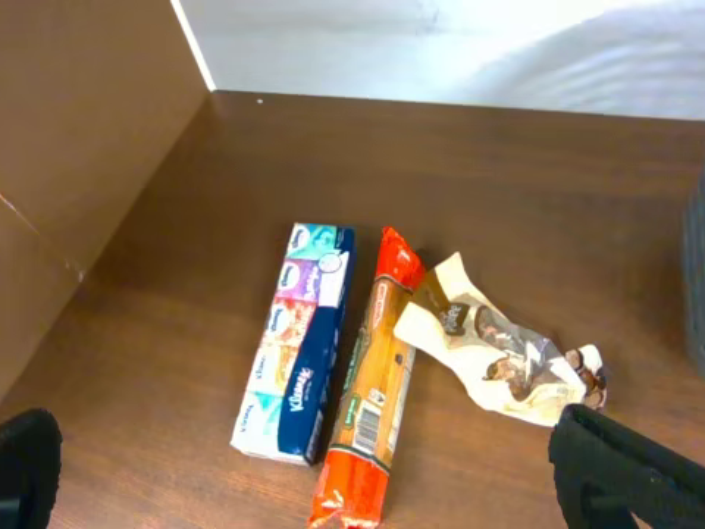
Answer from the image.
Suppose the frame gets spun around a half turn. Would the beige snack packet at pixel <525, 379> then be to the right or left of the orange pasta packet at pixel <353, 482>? left
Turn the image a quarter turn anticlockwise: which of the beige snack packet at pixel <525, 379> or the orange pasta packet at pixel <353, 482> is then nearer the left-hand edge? the beige snack packet
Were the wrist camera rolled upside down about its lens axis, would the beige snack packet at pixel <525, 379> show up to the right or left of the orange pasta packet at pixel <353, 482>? left
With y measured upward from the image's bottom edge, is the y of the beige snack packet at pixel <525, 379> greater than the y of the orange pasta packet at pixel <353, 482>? yes
